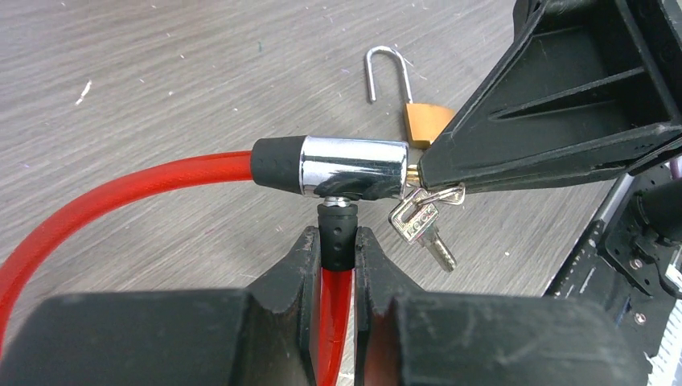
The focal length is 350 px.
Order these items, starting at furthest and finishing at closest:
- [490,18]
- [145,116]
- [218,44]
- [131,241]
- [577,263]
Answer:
[490,18]
[577,263]
[218,44]
[145,116]
[131,241]

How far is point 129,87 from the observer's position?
0.920ft

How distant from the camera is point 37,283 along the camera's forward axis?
0.688ft

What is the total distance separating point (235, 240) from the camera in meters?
0.26

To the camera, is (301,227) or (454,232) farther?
(454,232)

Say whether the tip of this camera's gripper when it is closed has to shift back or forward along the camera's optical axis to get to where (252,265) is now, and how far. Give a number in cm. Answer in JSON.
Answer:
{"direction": "forward", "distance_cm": 10.3}

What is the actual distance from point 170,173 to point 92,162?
166 mm

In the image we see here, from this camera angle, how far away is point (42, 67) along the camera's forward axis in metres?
0.27

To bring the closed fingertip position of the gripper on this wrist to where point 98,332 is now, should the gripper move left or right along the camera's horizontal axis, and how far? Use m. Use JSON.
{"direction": "left", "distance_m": 0.020}

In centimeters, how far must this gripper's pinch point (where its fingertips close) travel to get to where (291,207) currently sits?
13.6

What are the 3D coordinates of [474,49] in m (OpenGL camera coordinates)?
(0.172, 0.188, -0.444)

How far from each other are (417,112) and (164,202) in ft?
0.80

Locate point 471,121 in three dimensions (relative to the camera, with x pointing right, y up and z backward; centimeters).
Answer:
(5.0, 2.8, -13.2)

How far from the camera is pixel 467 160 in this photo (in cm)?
12.8

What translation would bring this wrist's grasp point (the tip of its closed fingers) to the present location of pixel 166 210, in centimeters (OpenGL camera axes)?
(-12.3, 0.7, -10.1)

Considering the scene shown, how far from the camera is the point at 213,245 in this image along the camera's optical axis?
0.820 ft

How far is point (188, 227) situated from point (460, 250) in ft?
0.74

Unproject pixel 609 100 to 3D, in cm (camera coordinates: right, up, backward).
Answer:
(9.8, 3.4, -12.5)

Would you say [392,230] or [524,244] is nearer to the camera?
[392,230]

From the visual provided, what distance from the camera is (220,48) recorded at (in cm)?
32.4

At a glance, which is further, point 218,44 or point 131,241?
point 218,44

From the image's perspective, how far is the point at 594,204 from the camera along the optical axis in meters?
0.39

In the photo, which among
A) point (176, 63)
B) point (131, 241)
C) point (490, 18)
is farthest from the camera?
point (490, 18)

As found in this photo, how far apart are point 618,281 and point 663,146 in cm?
31.2

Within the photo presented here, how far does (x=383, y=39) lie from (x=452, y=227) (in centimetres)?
23.1

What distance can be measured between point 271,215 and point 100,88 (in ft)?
0.56

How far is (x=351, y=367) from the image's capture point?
0.798 feet
